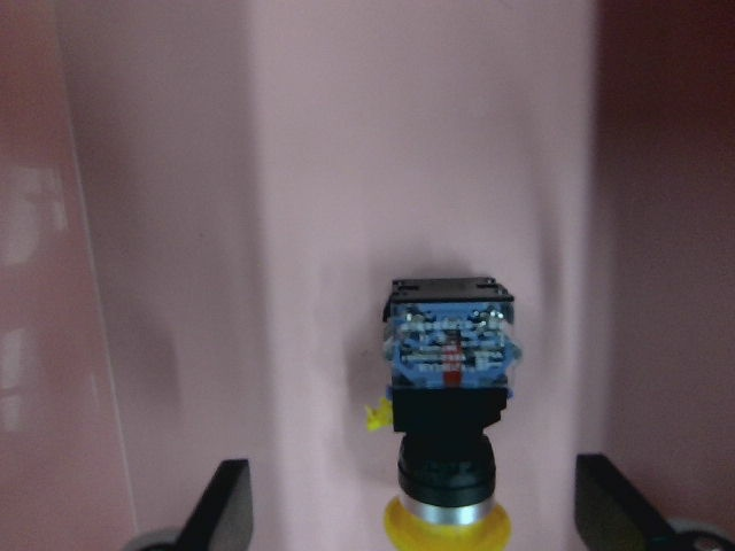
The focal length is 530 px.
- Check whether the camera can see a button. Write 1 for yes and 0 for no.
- 1
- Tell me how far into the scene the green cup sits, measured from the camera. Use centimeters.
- I don't see the green cup anywhere in the frame.
